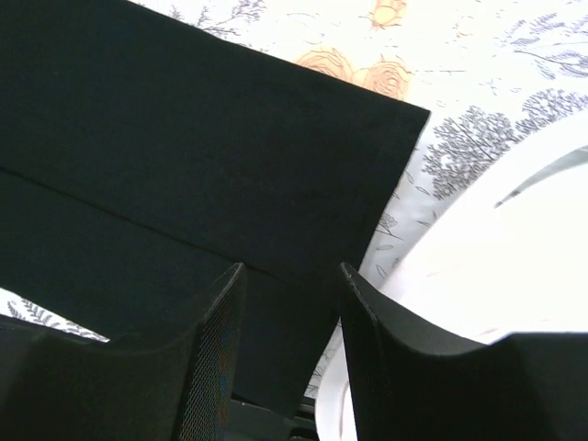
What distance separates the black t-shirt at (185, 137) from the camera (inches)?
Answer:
Its depth is about 9.7 in.
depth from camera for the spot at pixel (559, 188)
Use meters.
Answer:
It's 0.175 m away.
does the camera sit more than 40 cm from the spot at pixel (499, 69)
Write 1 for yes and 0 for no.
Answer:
0
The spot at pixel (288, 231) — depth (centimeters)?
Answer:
About 25.1 cm.
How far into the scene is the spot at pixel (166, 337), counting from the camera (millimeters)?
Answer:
75 mm or so.
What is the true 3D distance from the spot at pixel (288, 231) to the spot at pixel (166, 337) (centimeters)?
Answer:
Around 17.9 cm.
